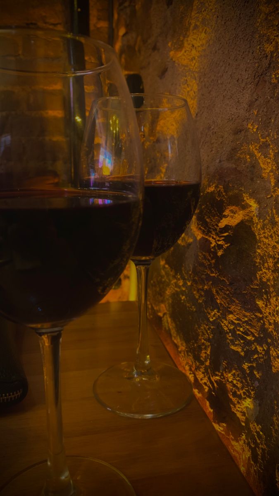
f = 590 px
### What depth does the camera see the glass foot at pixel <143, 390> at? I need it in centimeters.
About 43.4 cm.

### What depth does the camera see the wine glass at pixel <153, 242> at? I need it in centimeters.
About 41.3 cm.

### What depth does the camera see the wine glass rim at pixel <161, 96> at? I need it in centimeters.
About 43.1 cm.

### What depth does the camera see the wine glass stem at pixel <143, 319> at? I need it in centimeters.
About 45.1 cm.

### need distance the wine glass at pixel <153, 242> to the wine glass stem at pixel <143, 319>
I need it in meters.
approx 0.070 m

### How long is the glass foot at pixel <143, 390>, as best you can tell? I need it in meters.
close to 0.071 m

